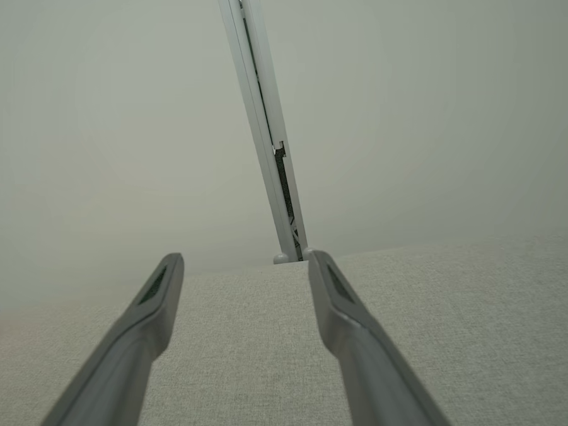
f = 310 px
Question: Determine the distance from the spot at (311,414) to the spot at (324,105). Give it in m.
Answer: 0.559

Question: Which is nearer to us in this shot, the spot at (454,244) or the spot at (512,161)?
Answer: spot at (454,244)

Question: Estimate depth: the spot at (457,232). Give it in m.
Answer: 0.720

